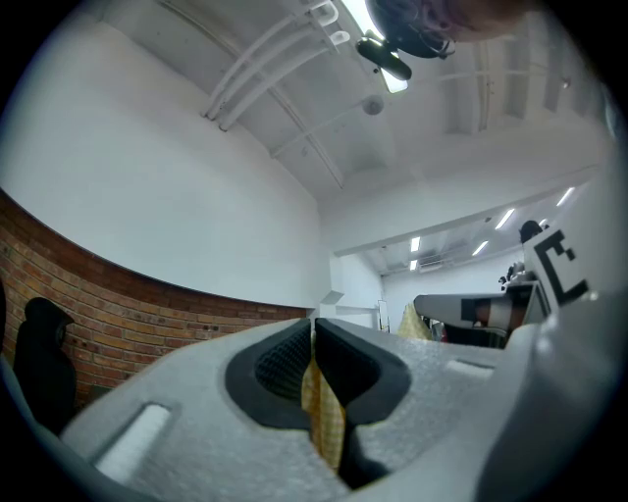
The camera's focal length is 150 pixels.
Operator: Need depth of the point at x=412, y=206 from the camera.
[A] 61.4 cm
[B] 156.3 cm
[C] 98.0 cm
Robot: [B] 156.3 cm
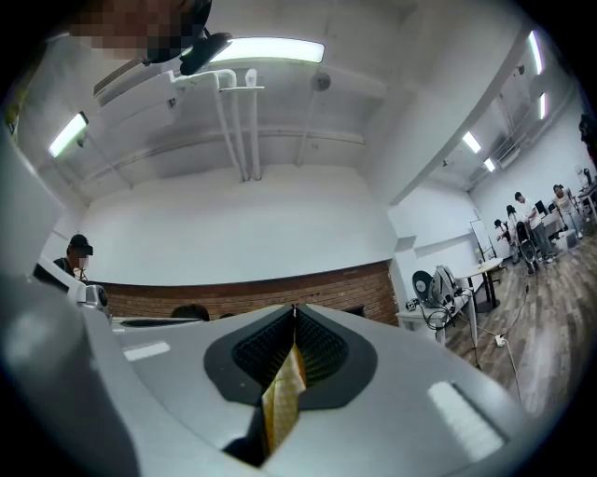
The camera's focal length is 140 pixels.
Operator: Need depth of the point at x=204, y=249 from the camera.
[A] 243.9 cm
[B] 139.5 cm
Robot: [B] 139.5 cm
